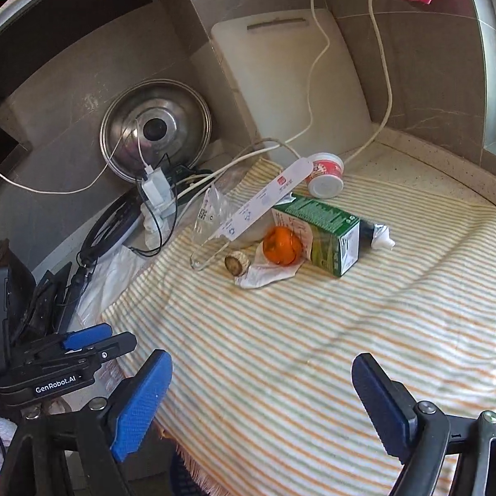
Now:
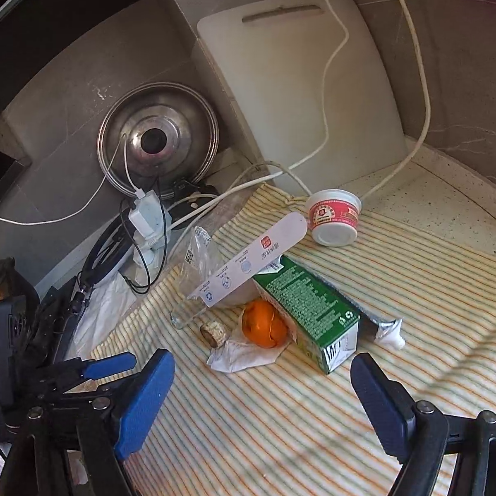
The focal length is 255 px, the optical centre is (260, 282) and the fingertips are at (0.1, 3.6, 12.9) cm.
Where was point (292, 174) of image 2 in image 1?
[288, 146]
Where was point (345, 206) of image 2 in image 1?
[332, 164]
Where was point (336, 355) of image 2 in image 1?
[345, 257]
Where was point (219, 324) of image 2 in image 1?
[242, 253]
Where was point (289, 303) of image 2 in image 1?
[306, 216]
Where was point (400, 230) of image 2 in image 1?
[375, 184]
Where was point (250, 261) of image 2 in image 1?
[269, 195]
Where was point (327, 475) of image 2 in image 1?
[363, 345]
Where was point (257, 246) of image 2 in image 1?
[274, 184]
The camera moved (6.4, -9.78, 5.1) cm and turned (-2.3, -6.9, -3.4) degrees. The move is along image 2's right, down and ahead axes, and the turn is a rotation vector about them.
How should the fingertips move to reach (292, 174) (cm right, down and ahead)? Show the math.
Match in image 1: (288, 146)
Lens distortion: too large to triangulate
Estimated depth ≈ 31.6 cm
Right of the camera ≈ 4.2 cm
Down from the camera ≈ -14.3 cm
Offset = (right, down, depth) − fingertips = (4.2, -14.3, 31.6) − (0.1, 3.6, 12.9) = (4.1, -17.9, 18.7) cm
Between the fingers? no
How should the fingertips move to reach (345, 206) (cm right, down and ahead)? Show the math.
Match in image 1: (332, 164)
Lens distortion: too large to triangulate
Estimated depth ≈ 27.4 cm
Right of the camera ≈ 9.8 cm
Down from the camera ≈ -8.8 cm
Offset = (right, down, depth) − fingertips = (9.8, -8.8, 27.4) − (0.1, 3.6, 12.9) = (9.7, -12.4, 14.5) cm
Between the fingers? no
